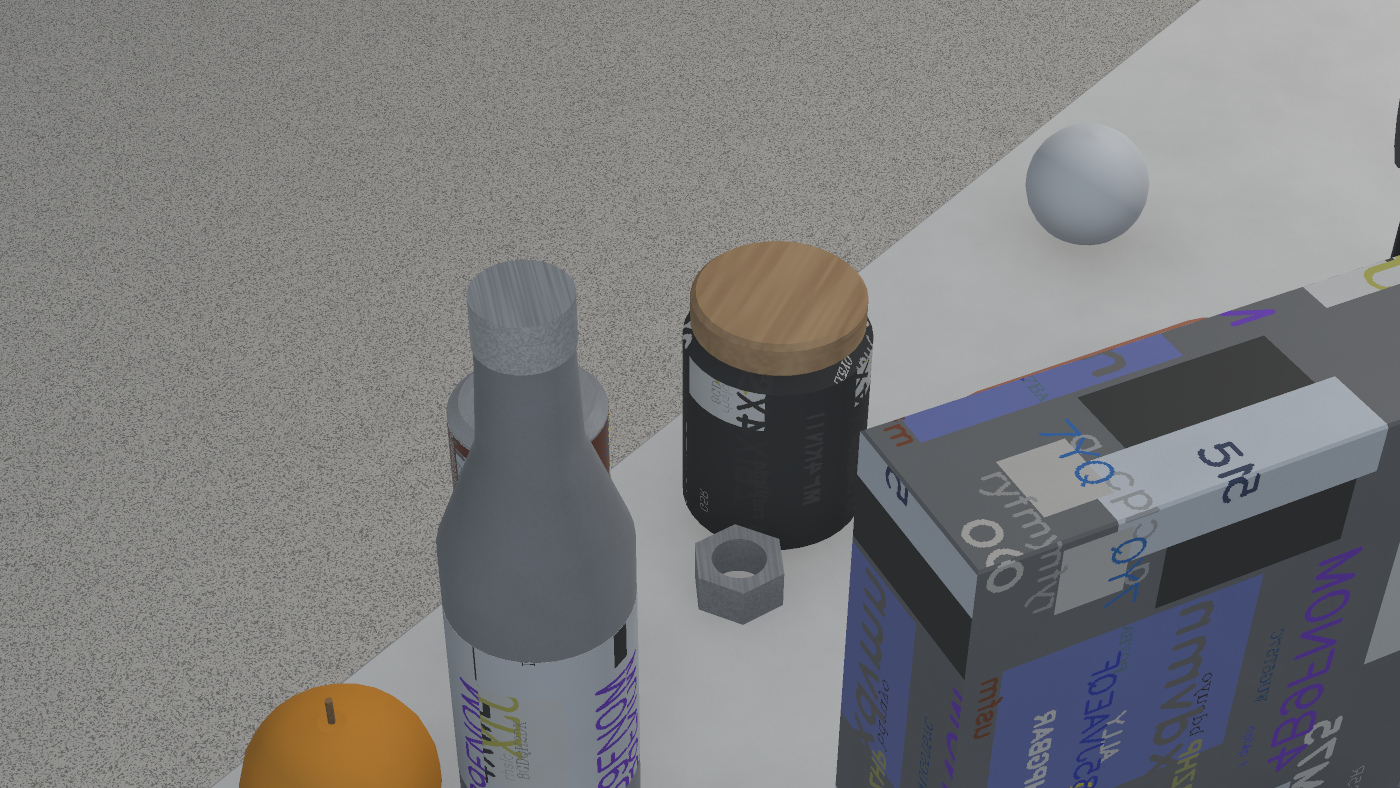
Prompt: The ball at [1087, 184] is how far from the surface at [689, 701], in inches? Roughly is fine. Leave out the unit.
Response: 13

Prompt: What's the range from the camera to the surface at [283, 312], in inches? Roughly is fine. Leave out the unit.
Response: 76

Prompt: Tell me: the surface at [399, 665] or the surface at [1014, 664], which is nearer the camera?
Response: surface at [1014, 664]

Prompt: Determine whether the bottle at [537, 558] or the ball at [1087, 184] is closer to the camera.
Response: bottle

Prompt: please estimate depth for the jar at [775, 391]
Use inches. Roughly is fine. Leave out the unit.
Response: 31

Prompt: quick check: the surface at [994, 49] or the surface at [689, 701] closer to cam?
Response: surface at [689, 701]

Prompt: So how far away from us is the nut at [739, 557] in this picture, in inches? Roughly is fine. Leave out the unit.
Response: 33

